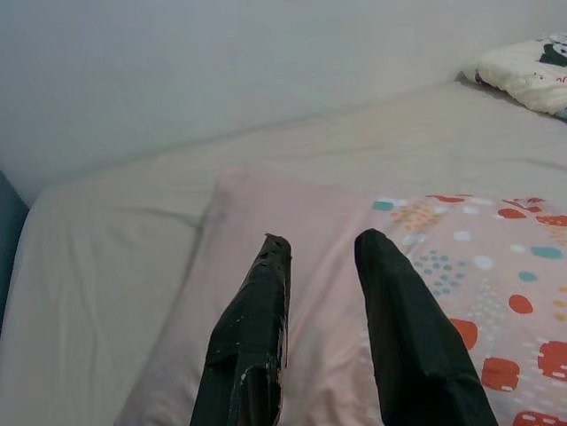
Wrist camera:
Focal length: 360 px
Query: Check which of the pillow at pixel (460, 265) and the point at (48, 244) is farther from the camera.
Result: the point at (48, 244)
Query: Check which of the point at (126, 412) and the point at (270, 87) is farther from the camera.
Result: the point at (270, 87)
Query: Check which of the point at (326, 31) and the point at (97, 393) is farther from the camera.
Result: the point at (326, 31)
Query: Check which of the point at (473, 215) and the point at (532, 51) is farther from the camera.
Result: the point at (532, 51)
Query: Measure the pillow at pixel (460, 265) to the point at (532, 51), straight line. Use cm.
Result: 104.3 cm
